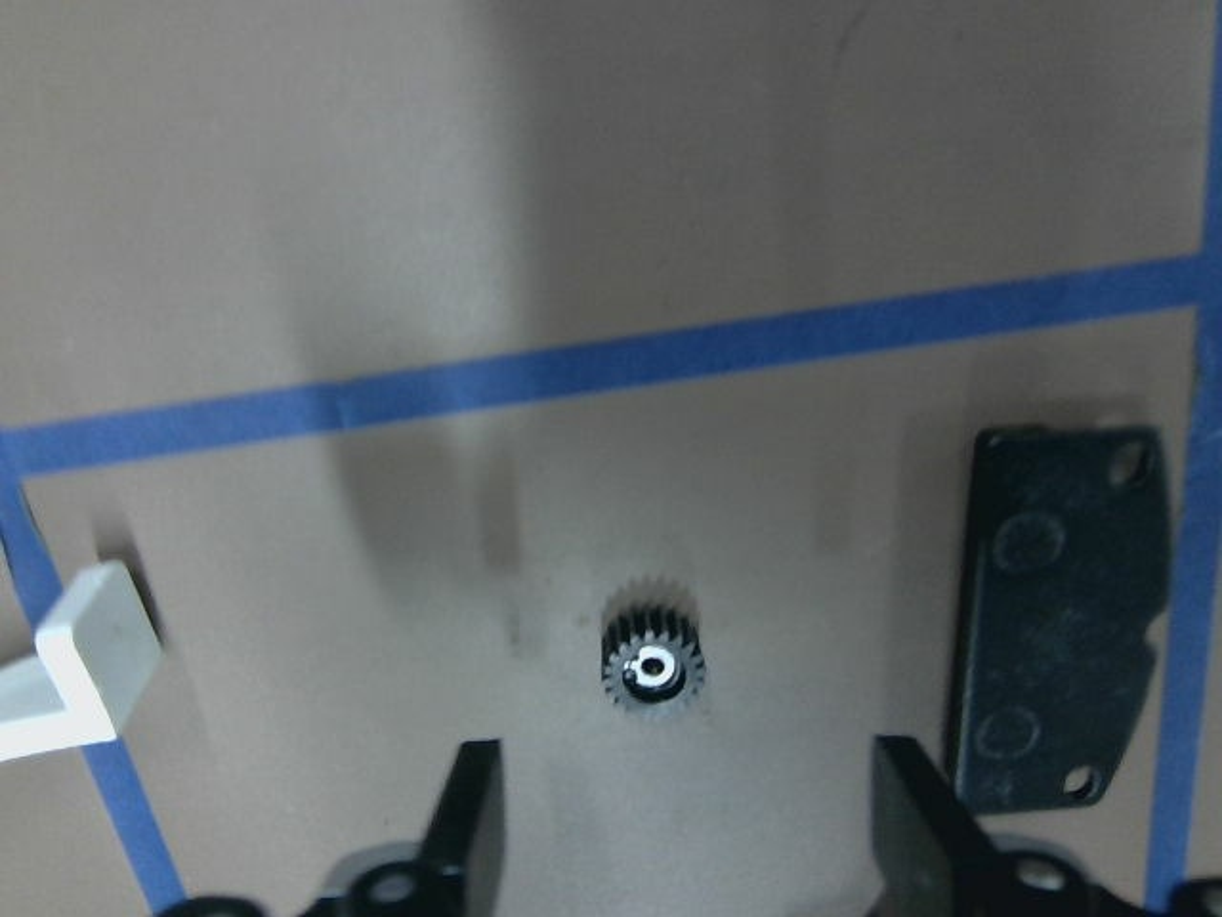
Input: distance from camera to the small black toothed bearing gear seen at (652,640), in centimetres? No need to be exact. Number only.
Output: 18
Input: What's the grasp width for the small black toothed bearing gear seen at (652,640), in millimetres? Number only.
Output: 21
